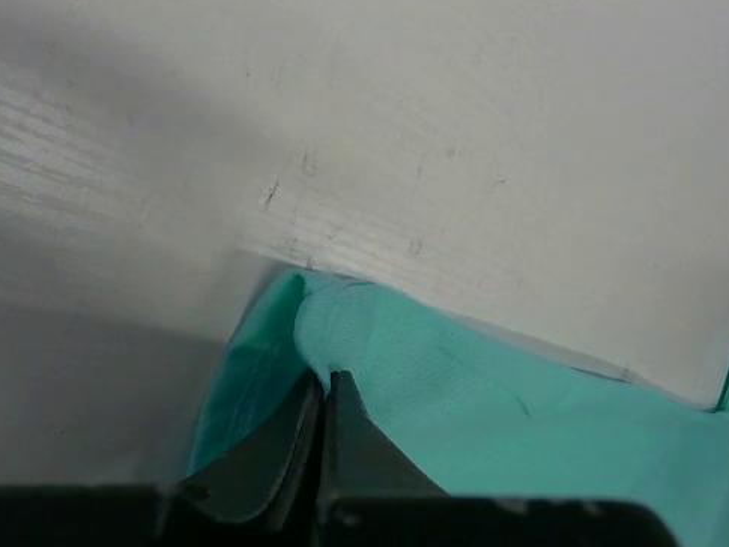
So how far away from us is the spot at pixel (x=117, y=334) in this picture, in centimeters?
12.2 cm

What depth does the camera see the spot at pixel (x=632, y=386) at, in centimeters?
28.0 cm

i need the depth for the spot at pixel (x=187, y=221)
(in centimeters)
12.7 cm

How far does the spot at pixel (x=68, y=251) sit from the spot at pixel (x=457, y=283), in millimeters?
114 mm

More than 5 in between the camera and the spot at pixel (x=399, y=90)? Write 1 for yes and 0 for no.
1

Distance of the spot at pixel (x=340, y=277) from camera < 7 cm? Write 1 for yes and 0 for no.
0

